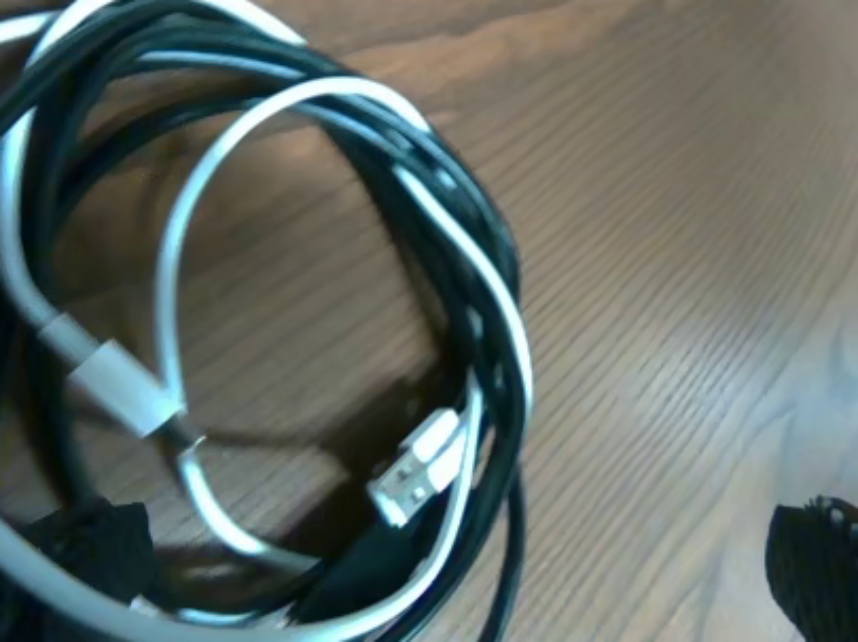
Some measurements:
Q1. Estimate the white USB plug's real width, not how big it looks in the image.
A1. 0.5 in

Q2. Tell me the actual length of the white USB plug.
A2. 1.0 in

